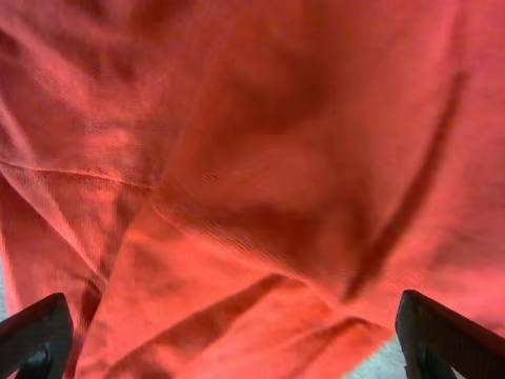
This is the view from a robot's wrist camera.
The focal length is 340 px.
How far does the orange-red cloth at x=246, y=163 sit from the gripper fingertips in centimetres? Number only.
4.8
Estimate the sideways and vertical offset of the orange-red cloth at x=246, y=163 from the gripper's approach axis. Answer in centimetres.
right 0.4; up 2.9
